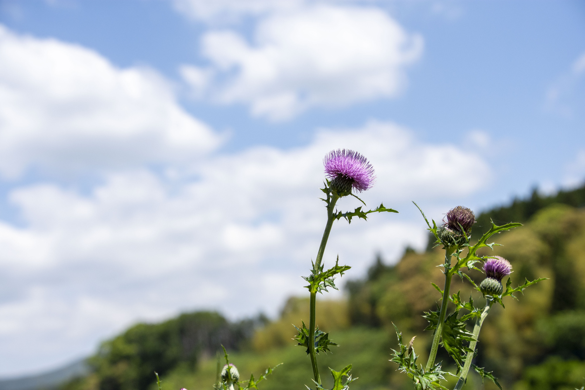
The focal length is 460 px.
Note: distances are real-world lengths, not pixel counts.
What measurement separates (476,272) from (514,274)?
5.50 metres

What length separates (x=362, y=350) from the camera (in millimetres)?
58500

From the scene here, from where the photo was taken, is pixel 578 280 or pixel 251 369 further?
pixel 251 369

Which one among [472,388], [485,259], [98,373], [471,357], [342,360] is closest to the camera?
[471,357]

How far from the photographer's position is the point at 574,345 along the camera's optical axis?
35.7 m

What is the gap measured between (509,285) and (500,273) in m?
0.16

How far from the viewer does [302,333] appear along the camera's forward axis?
2082mm

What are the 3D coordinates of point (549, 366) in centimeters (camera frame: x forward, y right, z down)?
(3141, 1746, 1168)

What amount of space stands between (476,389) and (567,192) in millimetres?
37097

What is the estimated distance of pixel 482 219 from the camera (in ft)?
177

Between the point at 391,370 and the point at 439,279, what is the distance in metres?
20.1

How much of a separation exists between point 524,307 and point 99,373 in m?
66.5

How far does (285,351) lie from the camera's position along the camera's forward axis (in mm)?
68875

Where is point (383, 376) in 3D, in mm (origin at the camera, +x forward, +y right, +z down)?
(52125, 10256, 20544)

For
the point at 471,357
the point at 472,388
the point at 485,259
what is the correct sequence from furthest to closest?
the point at 472,388, the point at 485,259, the point at 471,357

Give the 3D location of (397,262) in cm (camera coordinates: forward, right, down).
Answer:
(6425, 1468, 936)

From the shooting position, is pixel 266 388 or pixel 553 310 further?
pixel 266 388

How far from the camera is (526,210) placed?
199 feet

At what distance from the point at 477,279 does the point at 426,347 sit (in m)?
12.8

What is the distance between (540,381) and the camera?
31016 millimetres

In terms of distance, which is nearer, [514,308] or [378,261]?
[514,308]

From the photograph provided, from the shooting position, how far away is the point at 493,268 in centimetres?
283

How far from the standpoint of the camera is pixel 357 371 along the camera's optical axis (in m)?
55.8
